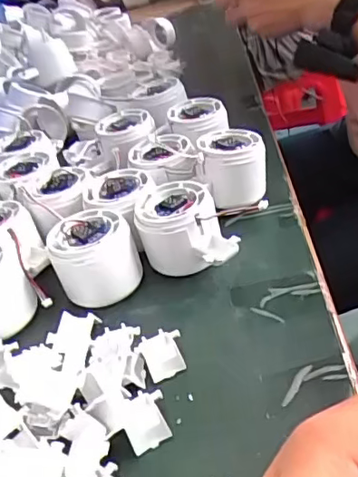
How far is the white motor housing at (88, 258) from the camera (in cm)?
41.7
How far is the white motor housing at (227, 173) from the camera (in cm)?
48.5
